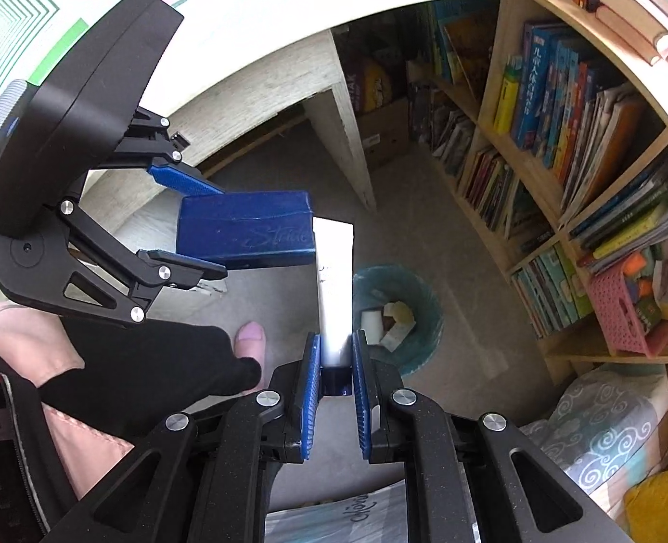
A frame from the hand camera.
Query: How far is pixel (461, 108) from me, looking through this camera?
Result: 53.2cm
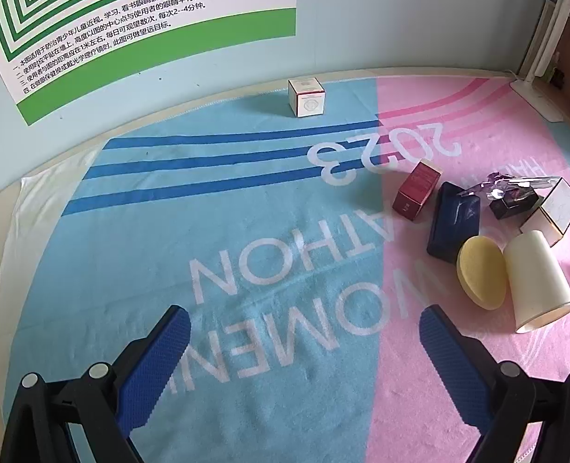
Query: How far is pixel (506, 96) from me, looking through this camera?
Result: 46.6cm
